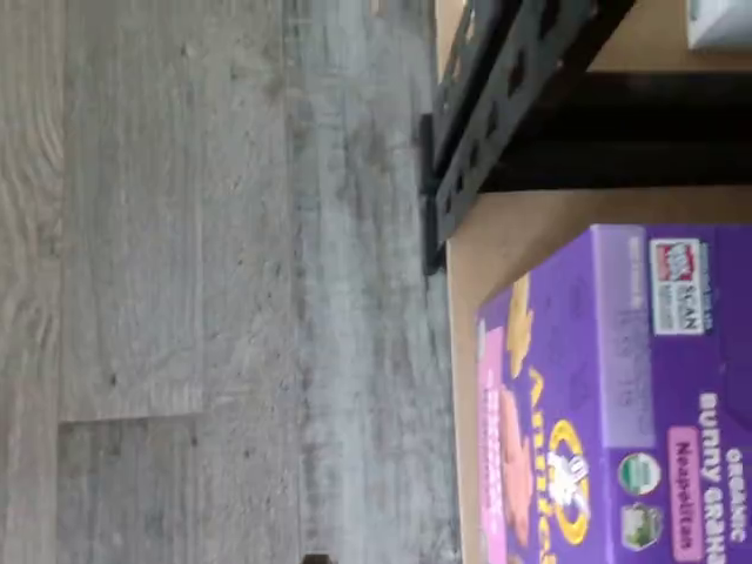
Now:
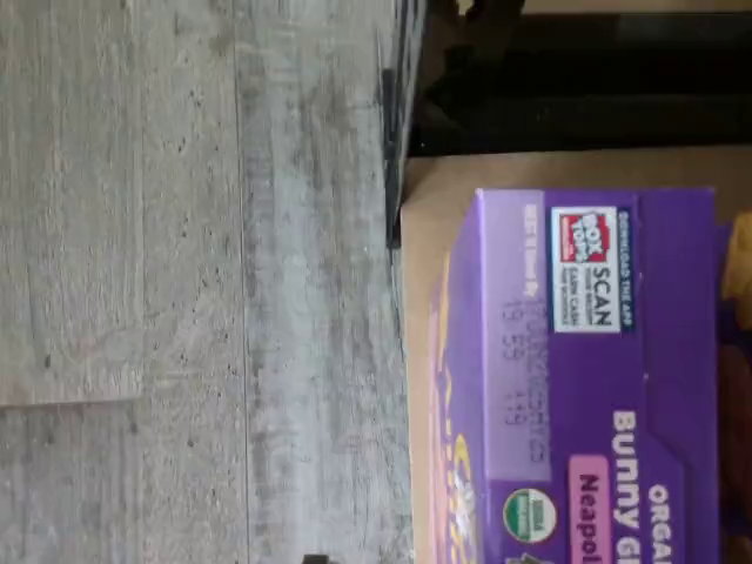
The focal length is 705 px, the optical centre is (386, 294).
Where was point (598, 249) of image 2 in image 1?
[686, 271]
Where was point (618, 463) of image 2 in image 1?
[704, 433]
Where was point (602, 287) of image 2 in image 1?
[689, 300]
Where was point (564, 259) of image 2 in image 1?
[661, 278]
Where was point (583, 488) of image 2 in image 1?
[679, 452]
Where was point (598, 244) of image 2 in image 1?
[686, 268]
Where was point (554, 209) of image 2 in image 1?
[651, 241]
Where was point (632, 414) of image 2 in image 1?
[714, 395]
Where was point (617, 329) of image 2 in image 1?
[701, 332]
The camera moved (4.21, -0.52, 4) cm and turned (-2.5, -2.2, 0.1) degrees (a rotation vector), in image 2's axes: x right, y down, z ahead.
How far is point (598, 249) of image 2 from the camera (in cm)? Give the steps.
In image 1: (686, 271)
Lens distortion: small
Corrected for the turn = (686, 271) rotated by (2.5, 2.2, -0.1) degrees = (719, 239)
Disparity in x = 719 - 598 = 121 px
Pixels from centre = 719 - 386 = 333 px
Depth = (focal length * move right - pixels from centre * move ahead) / disparity = (705 * 4.21 - 333 * 4) / 121 = (2968.05 - 1332) / 121 = 1636.05 / 121 = 13.5 cm
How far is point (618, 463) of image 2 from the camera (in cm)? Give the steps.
In image 1: (704, 433)
Lens distortion: small
Corrected for the turn = (704, 433) rotated by (2.5, 2.2, -0.1) degrees = (735, 403)
Disparity in x = 735 - 618 = 117 px
Pixels from centre = 735 - 386 = 349 px
Depth = (focal length * move right - pixels from centre * move ahead) / disparity = (705 * 4.21 - 349 * 4) / 117 = (2968.05 - 1396) / 117 = 1572.05 / 117 = 13.4 cm
